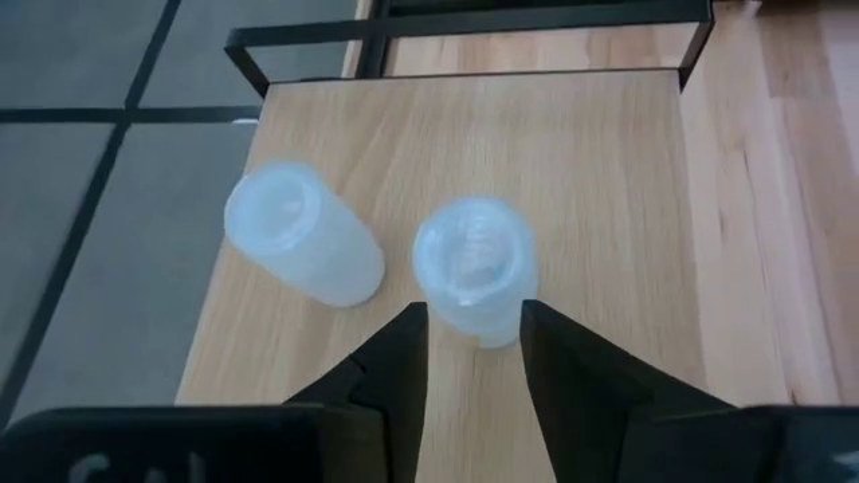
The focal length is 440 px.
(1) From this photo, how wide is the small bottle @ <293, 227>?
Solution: Approximately 3cm.
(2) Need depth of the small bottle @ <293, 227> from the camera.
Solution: Approximately 12cm.
